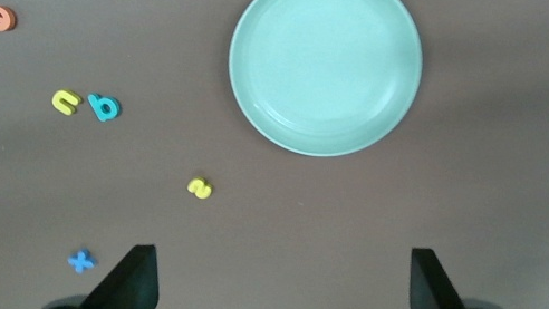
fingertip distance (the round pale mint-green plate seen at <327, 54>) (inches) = 12.7
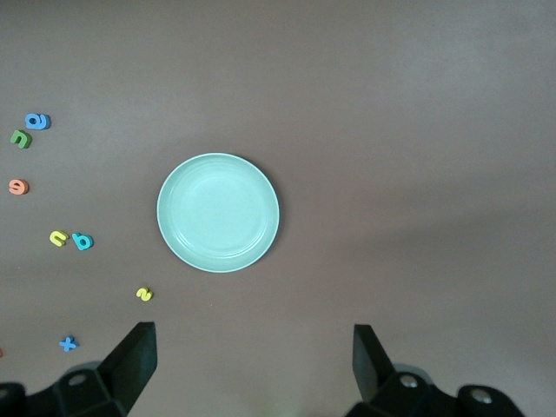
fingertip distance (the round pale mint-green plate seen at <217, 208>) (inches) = 16.4
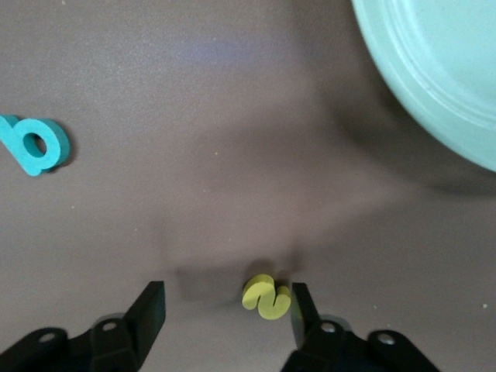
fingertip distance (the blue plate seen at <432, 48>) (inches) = 5.9
